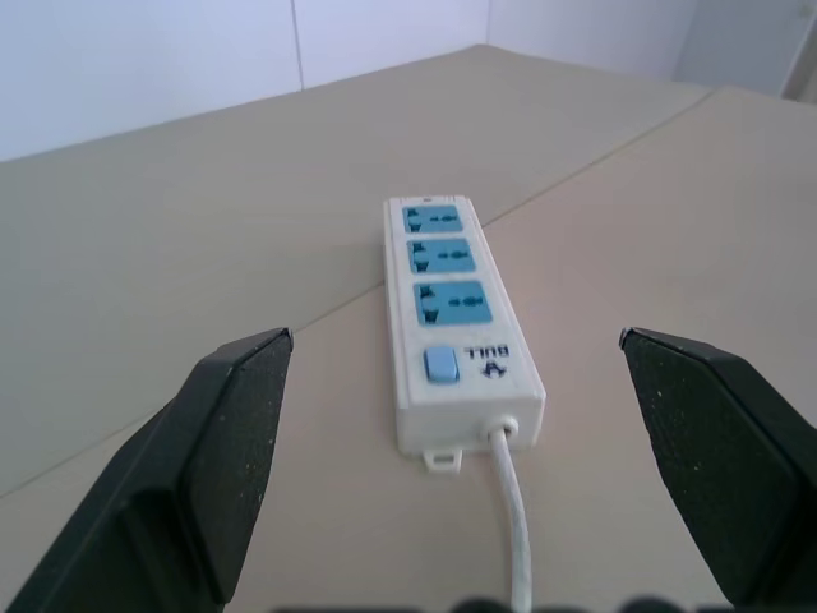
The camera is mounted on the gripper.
For a 10 centimeters opening, is the strip narrow enough? -> Yes
What's the camera depth reading for the strip? Round it. Tell me briefly. -> 22 centimeters or so.
